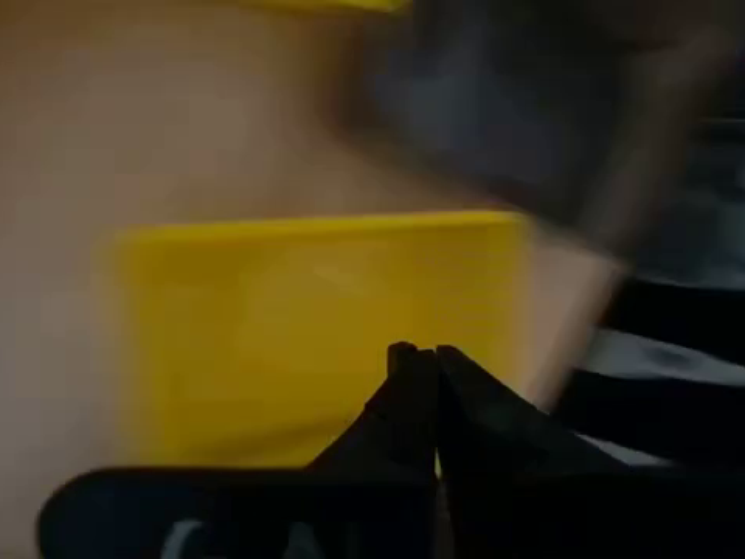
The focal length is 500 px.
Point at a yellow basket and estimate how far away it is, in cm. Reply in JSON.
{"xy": [272, 303], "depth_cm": 23.5}
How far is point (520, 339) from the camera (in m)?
0.308
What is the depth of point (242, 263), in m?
0.226
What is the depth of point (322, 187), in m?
0.235
